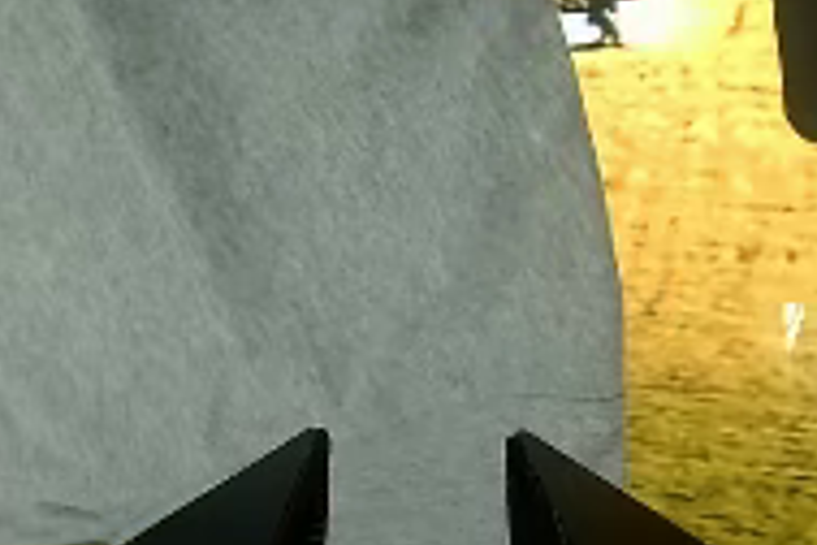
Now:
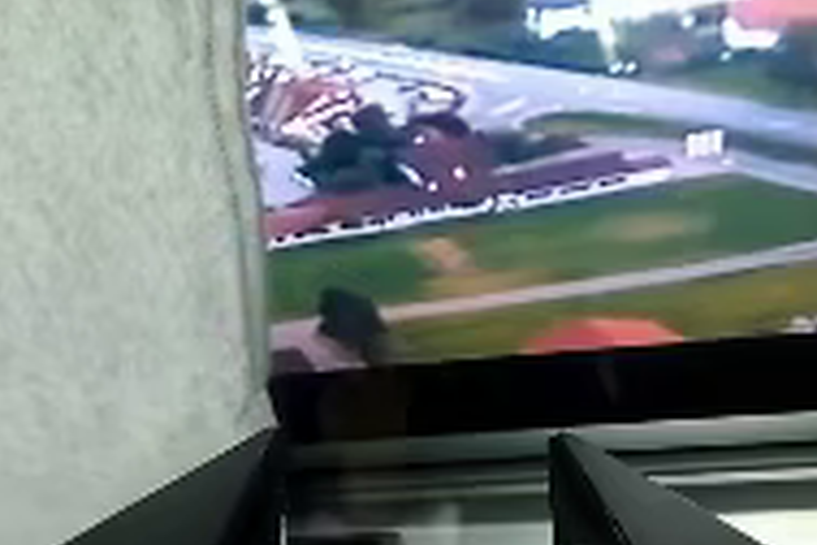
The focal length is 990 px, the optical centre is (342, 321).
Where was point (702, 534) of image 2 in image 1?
on the gripper
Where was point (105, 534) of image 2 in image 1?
on the gripper
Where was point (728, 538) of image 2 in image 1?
on the gripper
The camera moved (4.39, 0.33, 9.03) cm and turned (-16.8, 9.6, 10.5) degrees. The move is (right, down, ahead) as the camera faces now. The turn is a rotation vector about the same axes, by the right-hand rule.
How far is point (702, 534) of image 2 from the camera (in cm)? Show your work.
Same point in image 1: it moves with the camera, so can't triangulate
Depth ≈ 12.9 cm
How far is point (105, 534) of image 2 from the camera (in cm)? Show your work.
Same point in image 1: it moves with the camera, so can't triangulate
Depth ≈ 12.5 cm
